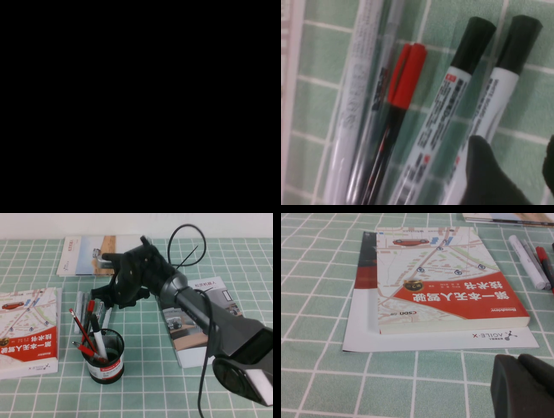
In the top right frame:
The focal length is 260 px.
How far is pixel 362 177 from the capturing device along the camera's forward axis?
0.588ft

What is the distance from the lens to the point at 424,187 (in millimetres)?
175

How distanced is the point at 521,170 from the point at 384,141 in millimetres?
88

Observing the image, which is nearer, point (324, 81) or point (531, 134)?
point (531, 134)

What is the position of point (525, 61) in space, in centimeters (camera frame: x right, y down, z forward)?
(6.5, -2.5, 15.1)

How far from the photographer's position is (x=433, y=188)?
6.75 inches

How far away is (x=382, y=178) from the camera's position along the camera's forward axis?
176 millimetres

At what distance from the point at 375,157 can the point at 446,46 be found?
0.089 meters

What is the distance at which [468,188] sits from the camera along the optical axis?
0.068m

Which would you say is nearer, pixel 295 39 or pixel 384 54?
pixel 384 54

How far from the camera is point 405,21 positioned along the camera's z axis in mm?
182

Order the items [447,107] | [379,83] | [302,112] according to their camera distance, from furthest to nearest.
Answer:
[302,112], [379,83], [447,107]

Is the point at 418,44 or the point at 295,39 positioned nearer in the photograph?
the point at 418,44

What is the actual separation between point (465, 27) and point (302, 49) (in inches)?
5.00

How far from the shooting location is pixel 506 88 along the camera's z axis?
0.488 ft

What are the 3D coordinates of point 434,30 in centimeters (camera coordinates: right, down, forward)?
(1.4, -5.1, 17.7)

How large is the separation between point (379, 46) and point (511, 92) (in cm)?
9.3

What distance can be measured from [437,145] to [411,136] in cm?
2.5

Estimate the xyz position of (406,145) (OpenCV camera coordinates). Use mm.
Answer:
(-5, 28, 178)

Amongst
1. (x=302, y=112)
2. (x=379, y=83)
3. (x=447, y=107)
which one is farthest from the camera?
(x=302, y=112)

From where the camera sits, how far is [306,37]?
0.672 feet

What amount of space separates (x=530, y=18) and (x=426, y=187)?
123 millimetres

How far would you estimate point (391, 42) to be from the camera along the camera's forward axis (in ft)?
0.589
